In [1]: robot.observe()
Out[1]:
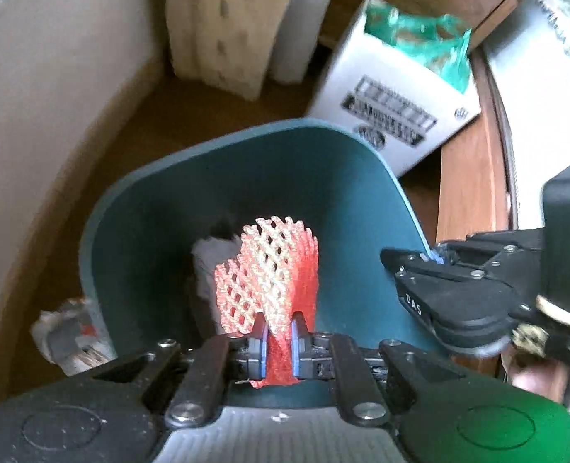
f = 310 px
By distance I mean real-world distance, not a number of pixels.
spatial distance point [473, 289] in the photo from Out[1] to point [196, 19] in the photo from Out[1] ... 0.477 m
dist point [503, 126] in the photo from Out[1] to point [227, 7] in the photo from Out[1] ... 0.441 m
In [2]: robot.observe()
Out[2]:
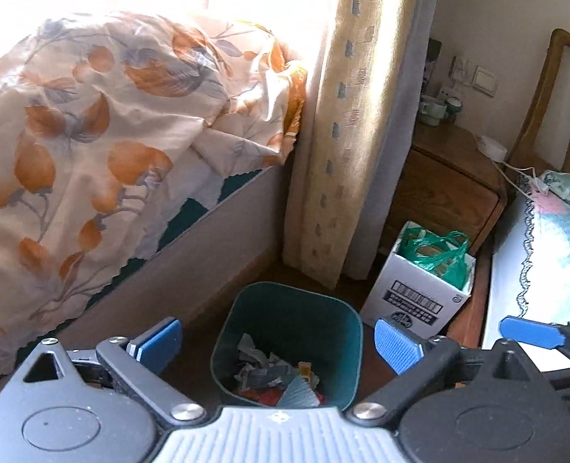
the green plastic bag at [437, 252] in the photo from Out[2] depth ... 0.663 m
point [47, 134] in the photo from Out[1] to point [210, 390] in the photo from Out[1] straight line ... 0.394 m
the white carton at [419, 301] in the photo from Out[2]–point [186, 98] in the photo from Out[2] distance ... 0.644 m
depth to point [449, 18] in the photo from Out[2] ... 0.680 m
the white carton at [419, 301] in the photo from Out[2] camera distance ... 0.672 m
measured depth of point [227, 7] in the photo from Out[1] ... 0.341 m
